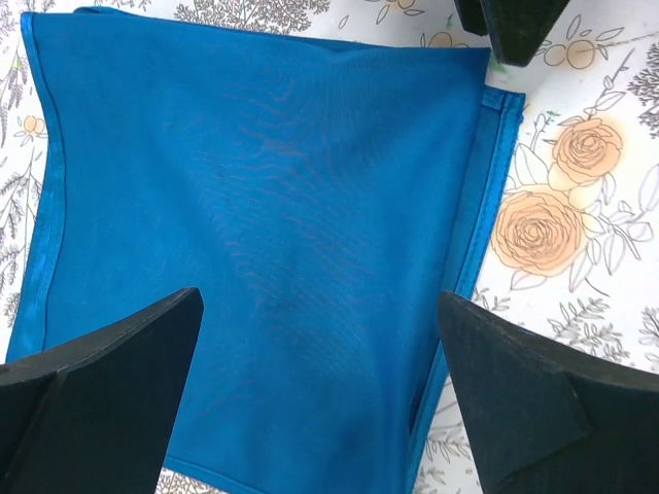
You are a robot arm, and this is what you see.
From the lens, pixel <592, 20> is about 17.6 cm away.
In the real scene, pixel <271, 40> and pixel <319, 103> are separated by 4.0 cm, point to point.
Pixel <194, 41> is at a depth of 20.6 cm.
The segment joining pixel <592, 20> and pixel <189, 151> has a length of 20.5 cm.
The depth of pixel <217, 456> is 22.5 cm.
Going straight from pixel <557, 450> to pixel <194, 41> covers 22.5 cm.
